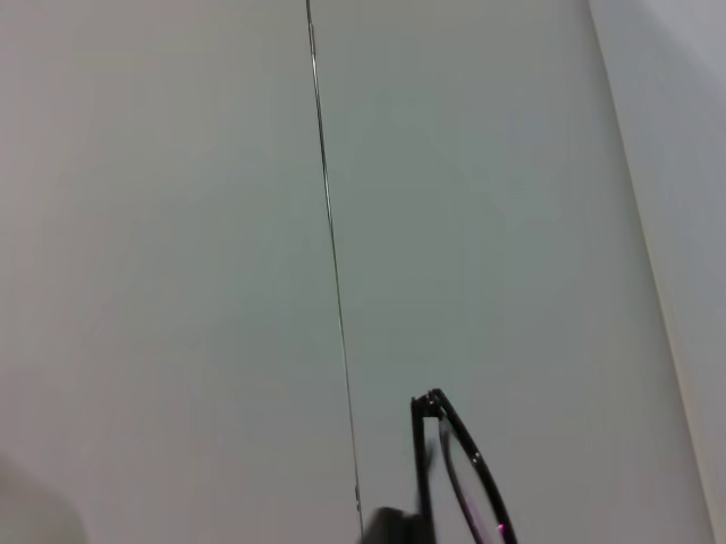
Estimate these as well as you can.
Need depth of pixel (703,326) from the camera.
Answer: 78.1 centimetres.
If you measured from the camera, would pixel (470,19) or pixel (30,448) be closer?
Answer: Pixel (30,448).
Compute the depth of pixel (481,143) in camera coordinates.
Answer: 84.8 centimetres.
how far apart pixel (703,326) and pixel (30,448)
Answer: 75.3 centimetres.
